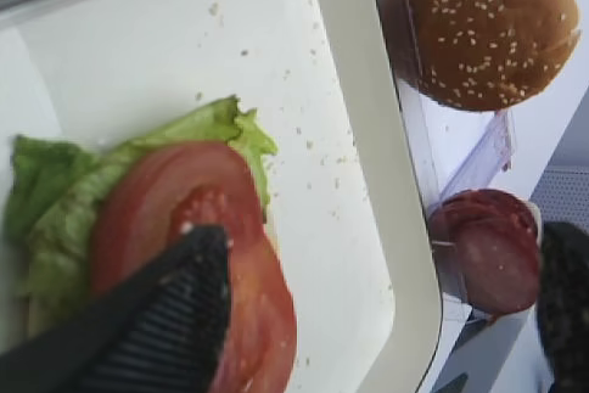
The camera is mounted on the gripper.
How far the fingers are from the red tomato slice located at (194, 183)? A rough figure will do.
0.07m
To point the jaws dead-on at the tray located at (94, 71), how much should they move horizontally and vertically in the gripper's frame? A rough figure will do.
left by 0.08m, up by 0.02m
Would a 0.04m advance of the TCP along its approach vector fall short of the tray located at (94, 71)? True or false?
true
